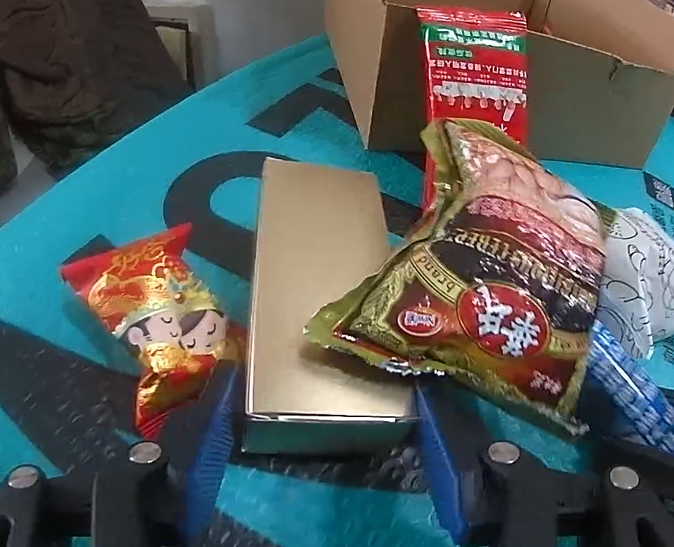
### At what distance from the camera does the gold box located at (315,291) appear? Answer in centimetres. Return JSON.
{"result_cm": 12.2}

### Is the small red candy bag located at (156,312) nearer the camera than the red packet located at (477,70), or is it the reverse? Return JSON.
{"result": "small red candy bag"}

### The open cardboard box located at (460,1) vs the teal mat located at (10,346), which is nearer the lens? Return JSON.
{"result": "teal mat"}

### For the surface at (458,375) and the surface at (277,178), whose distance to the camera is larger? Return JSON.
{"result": "surface at (277,178)"}

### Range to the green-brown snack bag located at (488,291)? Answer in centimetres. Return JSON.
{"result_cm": 10.3}

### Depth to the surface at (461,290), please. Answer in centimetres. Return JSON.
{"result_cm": 10.3}

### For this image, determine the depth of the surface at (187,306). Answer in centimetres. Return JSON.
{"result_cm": 13.2}

